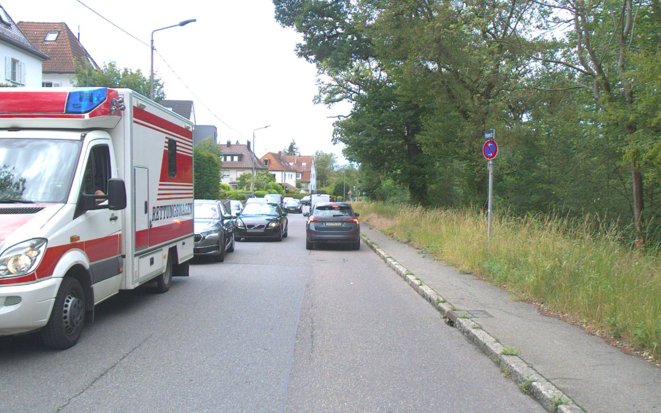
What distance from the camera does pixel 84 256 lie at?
635cm

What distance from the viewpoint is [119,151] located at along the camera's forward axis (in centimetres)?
765

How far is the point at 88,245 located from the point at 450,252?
993 centimetres

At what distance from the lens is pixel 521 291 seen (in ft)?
31.9

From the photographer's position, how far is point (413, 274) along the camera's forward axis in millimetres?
11979

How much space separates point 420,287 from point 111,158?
5.70 m

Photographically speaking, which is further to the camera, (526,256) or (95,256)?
(526,256)

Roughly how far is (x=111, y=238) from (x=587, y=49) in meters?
12.3

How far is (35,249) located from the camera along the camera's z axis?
18.3ft

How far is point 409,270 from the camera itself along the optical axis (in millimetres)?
12667

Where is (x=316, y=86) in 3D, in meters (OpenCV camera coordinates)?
(-1.61, -13.01, 68.52)

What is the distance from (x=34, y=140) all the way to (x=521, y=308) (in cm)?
647

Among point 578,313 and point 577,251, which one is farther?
point 577,251

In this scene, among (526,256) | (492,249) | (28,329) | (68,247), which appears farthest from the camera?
(492,249)

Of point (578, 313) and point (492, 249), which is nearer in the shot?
point (578, 313)

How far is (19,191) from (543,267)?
724 centimetres

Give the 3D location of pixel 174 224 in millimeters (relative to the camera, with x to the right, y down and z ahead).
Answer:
(-2543, 283, 9828)

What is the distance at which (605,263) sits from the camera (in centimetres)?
738

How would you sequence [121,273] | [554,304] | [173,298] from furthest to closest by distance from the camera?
[173,298] → [554,304] → [121,273]

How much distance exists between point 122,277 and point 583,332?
5.53m

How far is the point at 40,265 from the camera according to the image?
551 centimetres

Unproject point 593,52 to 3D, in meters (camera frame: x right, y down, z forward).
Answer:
(6.31, -3.52, 14.33)

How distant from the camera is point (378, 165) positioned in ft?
116
